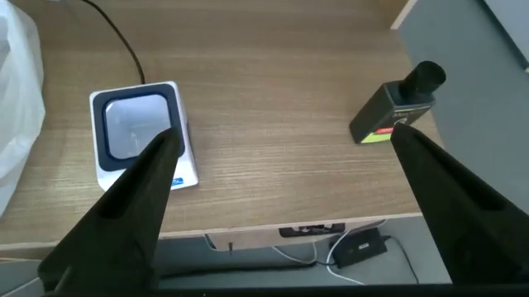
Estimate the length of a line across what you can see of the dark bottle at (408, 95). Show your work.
Actual size ≈ 13.4 cm
Edges: (351, 134), (444, 71)
Apparent size = √((444 - 351)² + (134 - 71)²) = 112 px
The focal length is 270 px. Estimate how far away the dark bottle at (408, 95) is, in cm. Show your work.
Depth = focal length · actual size / apparent size = 270 · 13.4 / 112 = 32.3 cm
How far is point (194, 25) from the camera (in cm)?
45.4
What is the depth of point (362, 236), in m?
1.00
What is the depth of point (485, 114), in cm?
127.5
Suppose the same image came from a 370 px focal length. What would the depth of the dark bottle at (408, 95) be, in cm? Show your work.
Depth = focal length · actual size / apparent size = 370 · 13.4 / 112 = 44.3 cm
